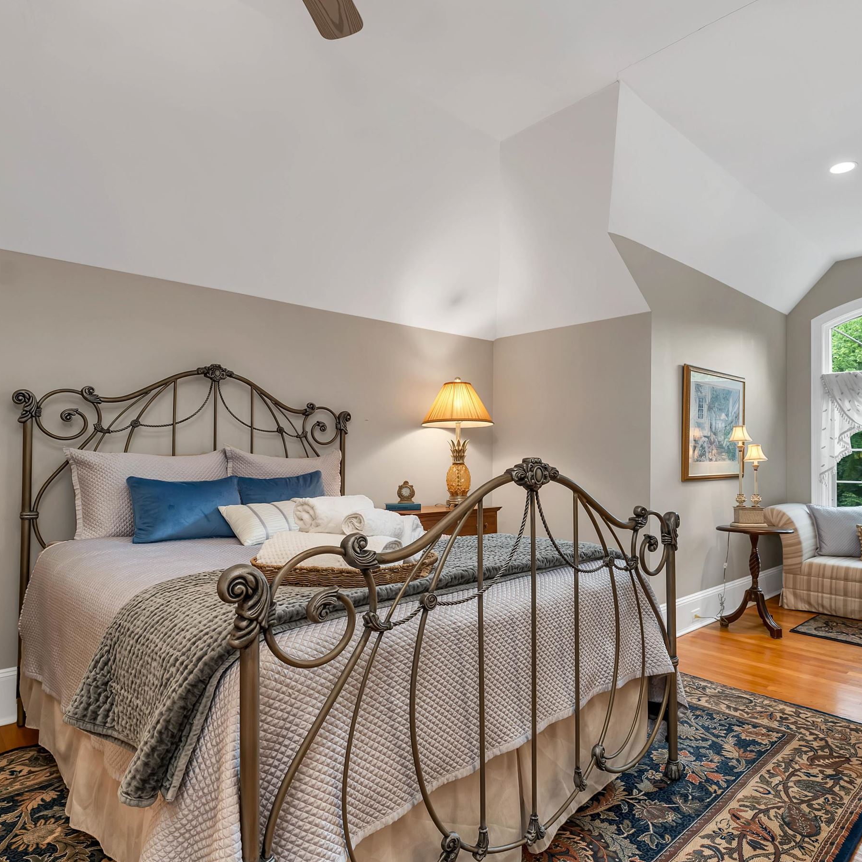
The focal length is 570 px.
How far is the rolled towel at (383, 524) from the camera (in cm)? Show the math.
Opposite edges: (345, 517), (424, 533)
Physical size ≈ 30.0 cm
Size in the image = √((424 - 345)² + (533 - 517)²) = 81 px
Distance = focal length · physical size / size in the image = 570 · 30.0 / 81 = 211.1 cm
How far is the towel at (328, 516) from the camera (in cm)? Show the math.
Opposite edges: (293, 510), (374, 507)
Physical size ≈ 30.8 cm
Size in the image = √((374 - 293)² + (510 - 507)²) = 81 px
Distance = focal length · physical size / size in the image = 570 · 30.8 / 81 = 216.7 cm
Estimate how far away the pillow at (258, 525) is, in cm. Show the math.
Opposite edges: (218, 510), (294, 503)
Physical size ≈ 34.6 cm
Size in the image = √((294 - 218)² + (510 - 503)²) = 76 px
Distance = focal length · physical size / size in the image = 570 · 34.6 / 76 = 259.5 cm
